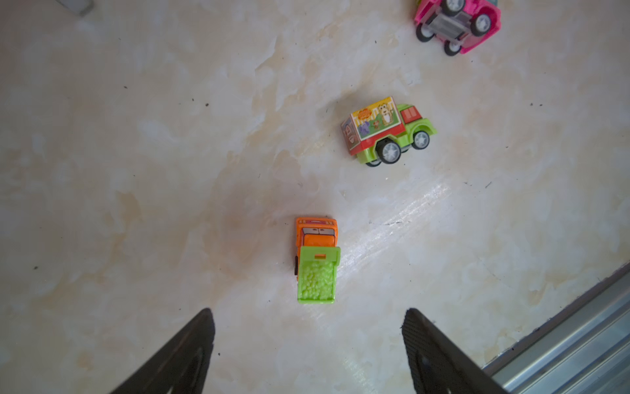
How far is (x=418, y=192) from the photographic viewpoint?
0.565 ft

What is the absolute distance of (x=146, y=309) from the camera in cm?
16.2

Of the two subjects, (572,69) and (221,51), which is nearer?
(221,51)

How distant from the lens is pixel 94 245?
6.07 inches

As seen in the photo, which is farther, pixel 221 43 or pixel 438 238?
pixel 438 238

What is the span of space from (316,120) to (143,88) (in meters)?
0.117

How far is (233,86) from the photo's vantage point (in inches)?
5.96

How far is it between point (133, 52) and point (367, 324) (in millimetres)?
249

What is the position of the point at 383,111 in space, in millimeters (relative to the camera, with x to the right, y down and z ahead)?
(45, -46, 136)

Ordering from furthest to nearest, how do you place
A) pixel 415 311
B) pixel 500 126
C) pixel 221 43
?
pixel 500 126, pixel 221 43, pixel 415 311

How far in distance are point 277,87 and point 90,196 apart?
14.6 centimetres

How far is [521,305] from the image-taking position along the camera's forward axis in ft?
0.632

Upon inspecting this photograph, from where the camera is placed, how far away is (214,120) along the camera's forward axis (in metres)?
0.153

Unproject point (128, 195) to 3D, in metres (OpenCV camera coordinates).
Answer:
(-0.126, 0.002, 0.153)

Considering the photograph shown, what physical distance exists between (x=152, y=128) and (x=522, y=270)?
30.9cm

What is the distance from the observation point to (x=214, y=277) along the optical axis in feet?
0.540

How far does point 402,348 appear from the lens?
0.186 m
